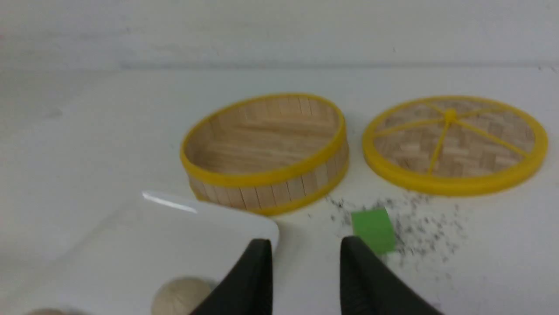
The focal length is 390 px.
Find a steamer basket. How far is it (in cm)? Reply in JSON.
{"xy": [266, 153], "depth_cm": 54.5}
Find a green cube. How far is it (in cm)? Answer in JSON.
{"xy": [373, 230], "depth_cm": 38.1}
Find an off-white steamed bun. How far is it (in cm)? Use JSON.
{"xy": [179, 295], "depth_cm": 34.2}
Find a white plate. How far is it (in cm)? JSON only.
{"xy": [174, 240], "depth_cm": 46.0}
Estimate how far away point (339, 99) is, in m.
0.691
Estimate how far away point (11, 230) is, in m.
0.540
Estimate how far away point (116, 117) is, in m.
0.806
